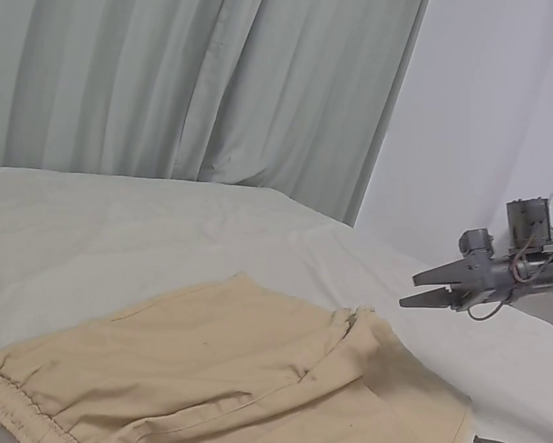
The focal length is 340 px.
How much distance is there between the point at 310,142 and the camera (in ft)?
6.218

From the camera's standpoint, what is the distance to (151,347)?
13.38 inches

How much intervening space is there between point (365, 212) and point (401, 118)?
693mm

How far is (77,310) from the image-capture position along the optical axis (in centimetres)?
38.2

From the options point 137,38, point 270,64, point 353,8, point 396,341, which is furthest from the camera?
point 353,8

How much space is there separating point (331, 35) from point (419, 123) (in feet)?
2.866

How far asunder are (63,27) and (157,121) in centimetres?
48.6

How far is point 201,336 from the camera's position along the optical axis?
39.1 cm

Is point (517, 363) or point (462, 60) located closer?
point (517, 363)

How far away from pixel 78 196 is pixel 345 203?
175.0cm

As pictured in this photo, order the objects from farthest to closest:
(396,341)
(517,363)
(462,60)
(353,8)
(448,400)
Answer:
(462,60) > (353,8) > (517,363) > (396,341) > (448,400)

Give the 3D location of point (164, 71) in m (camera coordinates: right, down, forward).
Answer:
(-0.417, -0.562, 1.215)

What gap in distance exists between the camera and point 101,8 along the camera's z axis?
954 millimetres

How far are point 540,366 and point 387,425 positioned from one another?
0.570 meters

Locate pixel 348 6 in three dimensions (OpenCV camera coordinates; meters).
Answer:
(0.350, -1.131, 1.629)

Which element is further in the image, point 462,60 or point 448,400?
point 462,60

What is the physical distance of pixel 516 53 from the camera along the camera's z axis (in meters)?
1.783

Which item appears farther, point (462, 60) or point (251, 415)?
point (462, 60)

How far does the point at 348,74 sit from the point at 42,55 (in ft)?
4.898

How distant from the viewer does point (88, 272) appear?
47.8 cm

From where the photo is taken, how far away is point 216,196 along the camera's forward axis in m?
1.264

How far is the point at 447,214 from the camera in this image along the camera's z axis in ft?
6.785

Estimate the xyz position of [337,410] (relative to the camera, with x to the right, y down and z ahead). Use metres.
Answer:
(0.063, 0.199, 0.320)
